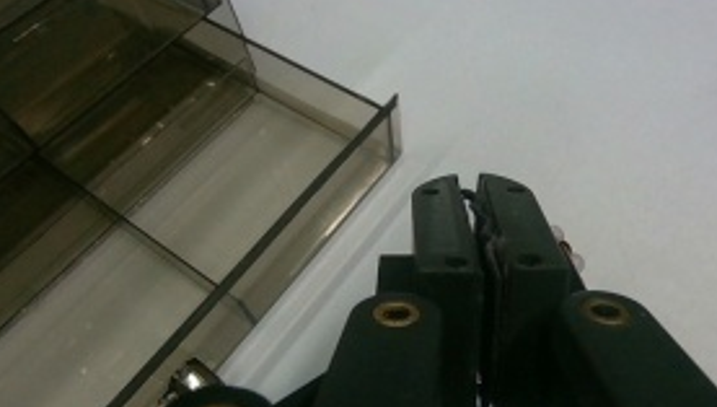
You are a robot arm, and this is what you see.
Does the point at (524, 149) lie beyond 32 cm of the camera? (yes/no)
no
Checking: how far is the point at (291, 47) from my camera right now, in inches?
approx. 9.7 in
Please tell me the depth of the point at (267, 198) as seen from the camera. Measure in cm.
approx. 20.2 cm
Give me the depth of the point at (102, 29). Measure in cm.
approx. 17.5 cm
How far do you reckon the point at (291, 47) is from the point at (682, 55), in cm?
approx. 16.2 cm
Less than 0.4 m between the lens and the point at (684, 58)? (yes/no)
yes
